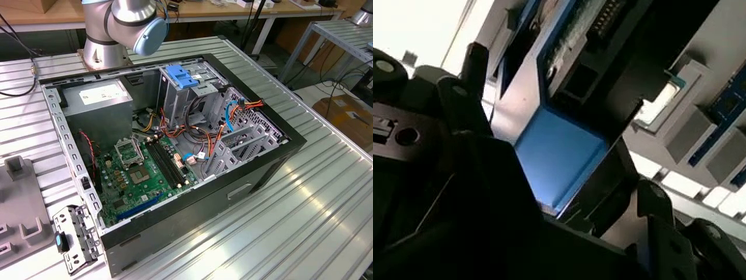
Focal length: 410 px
nearer of the spot at x=497, y=8 and the spot at x=445, y=186: spot at x=445, y=186
the spot at x=655, y=218 depth (cm): 11.1
the spot at x=676, y=104 distance to camera (cm): 27.1
